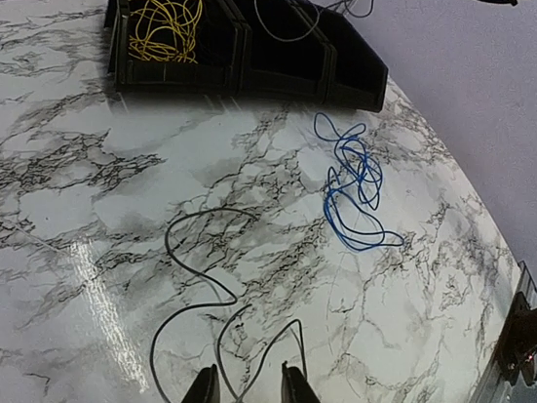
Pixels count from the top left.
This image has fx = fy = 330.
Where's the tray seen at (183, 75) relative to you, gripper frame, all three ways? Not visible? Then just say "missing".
left by 61 mm, up by 82 mm, forward by 245 mm
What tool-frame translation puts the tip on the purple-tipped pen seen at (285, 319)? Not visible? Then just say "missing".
missing
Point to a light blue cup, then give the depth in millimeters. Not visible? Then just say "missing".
missing
